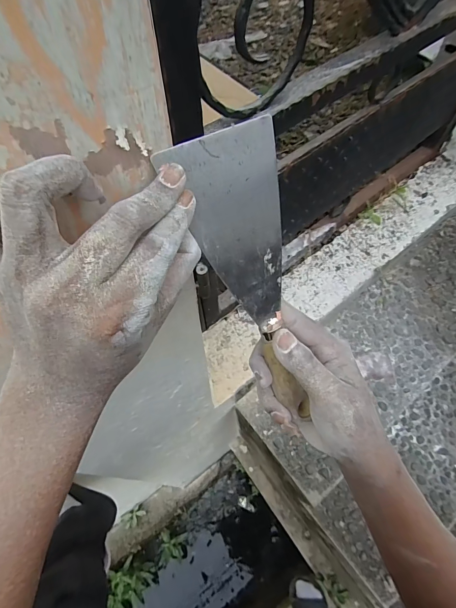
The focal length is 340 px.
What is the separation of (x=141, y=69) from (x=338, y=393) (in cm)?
19.2

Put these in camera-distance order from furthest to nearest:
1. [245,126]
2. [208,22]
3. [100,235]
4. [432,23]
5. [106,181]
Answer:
[208,22]
[432,23]
[245,126]
[106,181]
[100,235]

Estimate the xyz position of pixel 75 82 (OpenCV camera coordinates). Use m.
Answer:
(-0.056, -0.081, 0.122)

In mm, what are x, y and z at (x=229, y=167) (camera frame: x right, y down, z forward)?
(1, -75, 183)

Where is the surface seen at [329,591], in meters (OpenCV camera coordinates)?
(0.319, 0.898, 1.050)

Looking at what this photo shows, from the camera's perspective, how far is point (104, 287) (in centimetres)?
13.5

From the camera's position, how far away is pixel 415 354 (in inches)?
31.59

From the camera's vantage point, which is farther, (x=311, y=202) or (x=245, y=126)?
(x=311, y=202)

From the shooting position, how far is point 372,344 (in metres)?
0.819

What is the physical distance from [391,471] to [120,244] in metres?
0.227

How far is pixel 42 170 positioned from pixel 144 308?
2.44 inches

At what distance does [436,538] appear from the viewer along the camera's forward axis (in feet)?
0.814

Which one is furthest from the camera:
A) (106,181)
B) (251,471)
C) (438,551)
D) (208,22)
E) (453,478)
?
(208,22)

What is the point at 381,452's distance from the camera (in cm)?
22.3

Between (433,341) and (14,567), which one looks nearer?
(14,567)

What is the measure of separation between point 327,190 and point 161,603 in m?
1.672

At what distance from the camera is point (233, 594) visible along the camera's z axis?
4.483ft

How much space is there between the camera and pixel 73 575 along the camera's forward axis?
31.5 cm

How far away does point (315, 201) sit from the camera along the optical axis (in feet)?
2.186

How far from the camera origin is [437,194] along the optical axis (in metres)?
0.911

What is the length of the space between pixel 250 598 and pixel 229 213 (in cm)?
174.4

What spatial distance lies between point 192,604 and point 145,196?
1.738m

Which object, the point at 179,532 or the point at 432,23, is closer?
the point at 432,23
